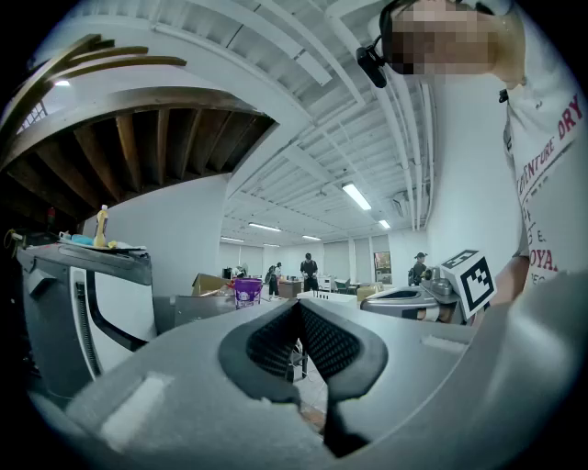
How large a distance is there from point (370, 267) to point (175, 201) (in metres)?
6.183

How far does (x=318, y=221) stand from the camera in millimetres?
4555

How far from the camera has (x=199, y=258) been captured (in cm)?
162.8

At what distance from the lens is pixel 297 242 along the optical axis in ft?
20.312

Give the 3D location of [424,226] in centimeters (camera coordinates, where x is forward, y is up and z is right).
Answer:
(398.1, 21.1, 471.6)

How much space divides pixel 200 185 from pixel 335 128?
6.294ft

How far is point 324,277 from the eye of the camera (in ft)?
20.791

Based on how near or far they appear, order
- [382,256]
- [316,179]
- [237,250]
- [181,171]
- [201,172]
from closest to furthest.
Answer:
[181,171], [201,172], [316,179], [382,256], [237,250]

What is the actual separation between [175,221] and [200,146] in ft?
3.140

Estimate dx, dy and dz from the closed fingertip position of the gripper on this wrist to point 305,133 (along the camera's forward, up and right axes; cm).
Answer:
(112.5, 105.5, 9.5)

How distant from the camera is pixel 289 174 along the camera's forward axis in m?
2.317

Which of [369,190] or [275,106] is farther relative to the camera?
[369,190]

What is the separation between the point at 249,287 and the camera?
2.269 ft

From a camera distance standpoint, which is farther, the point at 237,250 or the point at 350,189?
the point at 237,250

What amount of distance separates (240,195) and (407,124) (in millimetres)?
3004

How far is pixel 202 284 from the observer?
1.250 metres

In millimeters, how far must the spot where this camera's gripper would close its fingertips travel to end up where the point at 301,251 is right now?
6149

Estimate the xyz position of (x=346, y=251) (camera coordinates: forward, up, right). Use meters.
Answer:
(5.737, -0.819, 2.212)

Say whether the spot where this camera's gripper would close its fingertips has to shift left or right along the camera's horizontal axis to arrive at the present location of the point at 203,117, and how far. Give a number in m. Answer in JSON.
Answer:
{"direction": "left", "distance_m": 0.775}

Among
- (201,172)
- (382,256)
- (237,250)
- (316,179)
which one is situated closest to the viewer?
(201,172)

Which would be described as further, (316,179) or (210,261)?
(316,179)

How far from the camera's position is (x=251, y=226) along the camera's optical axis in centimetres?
438.7

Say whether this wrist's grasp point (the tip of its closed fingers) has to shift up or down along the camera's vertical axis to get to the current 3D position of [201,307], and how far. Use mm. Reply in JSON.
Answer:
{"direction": "down", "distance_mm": 366}

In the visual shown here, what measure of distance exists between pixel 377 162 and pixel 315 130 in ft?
4.217

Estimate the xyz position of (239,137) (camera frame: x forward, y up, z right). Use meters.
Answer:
(1.267, 1.023, -0.602)

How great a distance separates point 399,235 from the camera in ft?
15.176

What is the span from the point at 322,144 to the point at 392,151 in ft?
3.355
